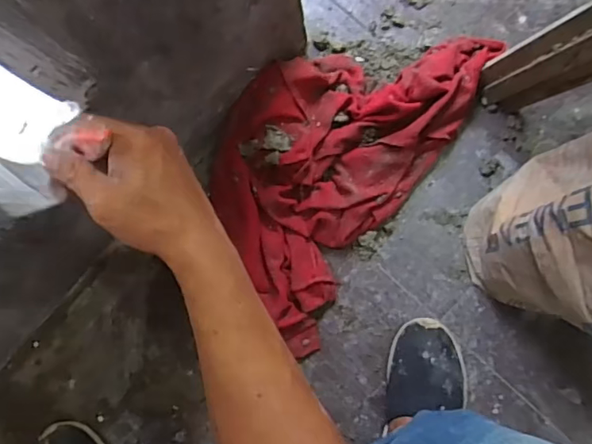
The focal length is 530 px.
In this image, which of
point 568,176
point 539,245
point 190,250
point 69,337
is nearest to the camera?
point 190,250

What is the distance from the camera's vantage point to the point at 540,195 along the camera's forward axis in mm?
642

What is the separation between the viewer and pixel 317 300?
0.733 metres

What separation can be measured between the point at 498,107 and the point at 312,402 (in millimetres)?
552

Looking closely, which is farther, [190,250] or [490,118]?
[490,118]

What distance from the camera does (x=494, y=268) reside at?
2.229 ft

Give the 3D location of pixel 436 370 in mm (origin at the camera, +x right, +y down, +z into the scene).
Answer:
(178, 190, 682)

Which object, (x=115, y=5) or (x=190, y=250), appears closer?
(x=190, y=250)

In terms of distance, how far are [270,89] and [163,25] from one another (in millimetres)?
243

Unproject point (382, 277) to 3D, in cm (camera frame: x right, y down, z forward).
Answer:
(12.1, 7.7, 75.1)

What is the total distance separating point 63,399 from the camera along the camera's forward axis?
0.773m

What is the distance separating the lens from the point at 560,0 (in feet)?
2.515

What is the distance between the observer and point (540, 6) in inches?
30.45

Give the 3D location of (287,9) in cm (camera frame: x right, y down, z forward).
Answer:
(-1.1, -26.9, 67.6)

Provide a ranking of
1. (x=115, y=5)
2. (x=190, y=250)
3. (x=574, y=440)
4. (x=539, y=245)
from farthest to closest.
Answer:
(x=574, y=440) > (x=539, y=245) > (x=115, y=5) > (x=190, y=250)

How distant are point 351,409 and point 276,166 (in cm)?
35.0

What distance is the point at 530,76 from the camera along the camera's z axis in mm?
648

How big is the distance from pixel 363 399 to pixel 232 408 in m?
0.425

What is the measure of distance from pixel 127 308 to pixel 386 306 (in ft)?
1.227

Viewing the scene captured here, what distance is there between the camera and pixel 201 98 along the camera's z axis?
690 millimetres

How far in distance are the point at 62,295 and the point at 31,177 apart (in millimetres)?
399

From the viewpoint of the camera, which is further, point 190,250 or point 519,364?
point 519,364

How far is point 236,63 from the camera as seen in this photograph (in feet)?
2.264
